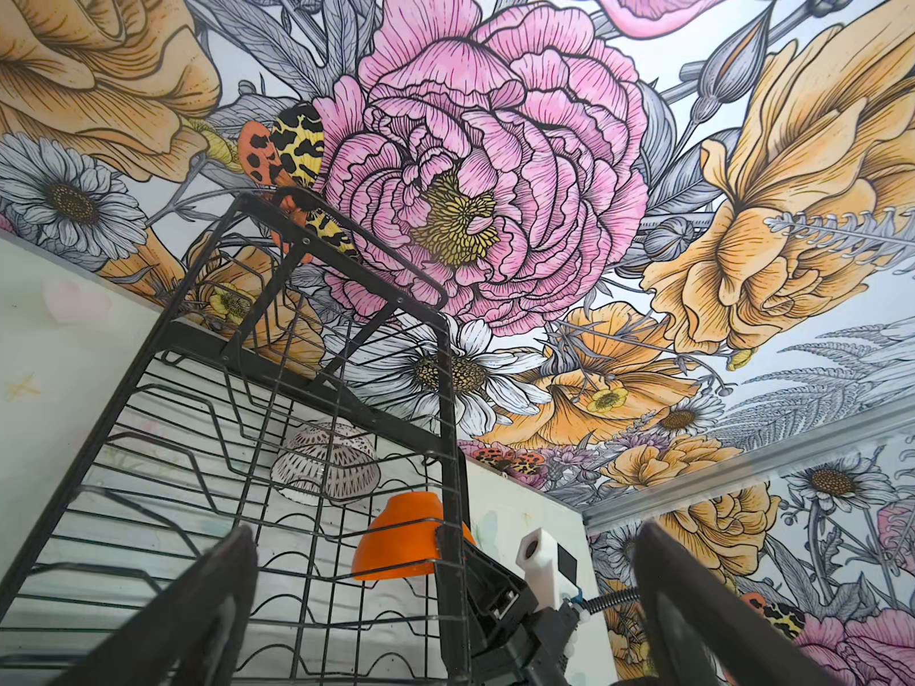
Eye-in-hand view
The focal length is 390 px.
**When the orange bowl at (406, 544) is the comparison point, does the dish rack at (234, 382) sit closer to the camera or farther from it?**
farther

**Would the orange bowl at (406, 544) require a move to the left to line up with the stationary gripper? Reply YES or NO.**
NO

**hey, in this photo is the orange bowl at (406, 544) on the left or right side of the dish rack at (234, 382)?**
right

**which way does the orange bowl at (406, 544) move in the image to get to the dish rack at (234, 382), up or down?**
up

